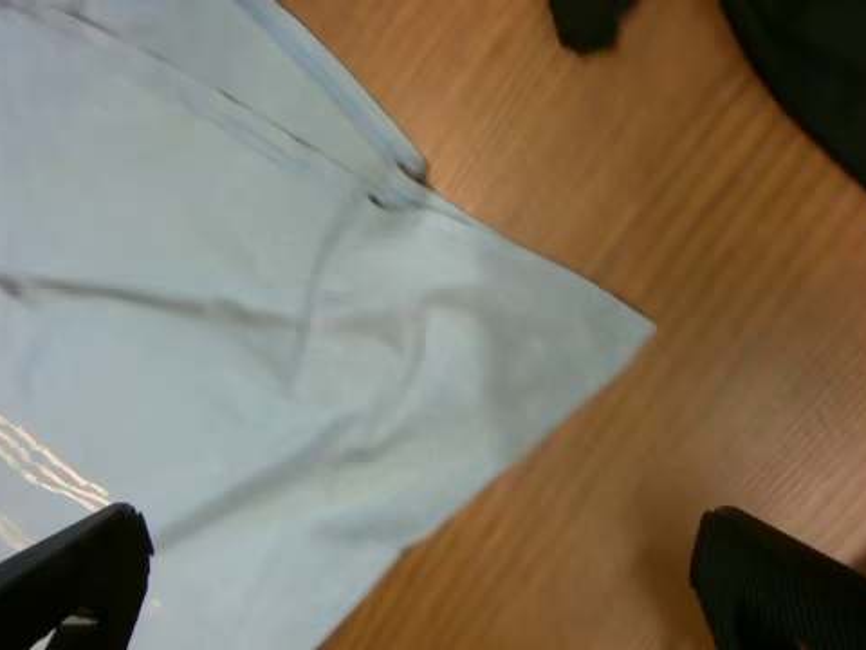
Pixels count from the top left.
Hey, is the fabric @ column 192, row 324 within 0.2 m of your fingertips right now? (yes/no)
No
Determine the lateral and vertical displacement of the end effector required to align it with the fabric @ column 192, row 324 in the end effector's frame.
0.129 m to the left, then 0.065 m down
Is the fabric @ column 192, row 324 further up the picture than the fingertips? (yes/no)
Yes
